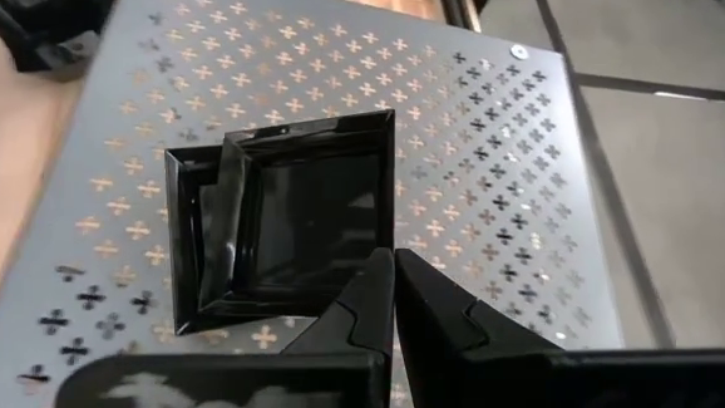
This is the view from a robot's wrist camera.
Q: Let me know the depth of point <383, 16>. A rough figure will do.
A: Roughly 21 centimetres.
Q: Quick one: depth of point <240, 220>? A rough figure will do.
A: That's 14 centimetres.
Q: What's the z-distance of point <624, 197> from the camera? A rough figure will do.
A: Roughly 148 centimetres from the viewpoint.
Q: Please tell me the depth of point <711, 129> as seen from the camera. A rough figure will do.
A: Looks like 176 centimetres.
Q: Point <48, 266> or point <25, 182>: which one is farther away from the camera?
A: Point <25, 182> sits farther back.
Q: Find the distance between point <10, 72> and the camera. A rough figure will do.
A: Approximately 31 centimetres.
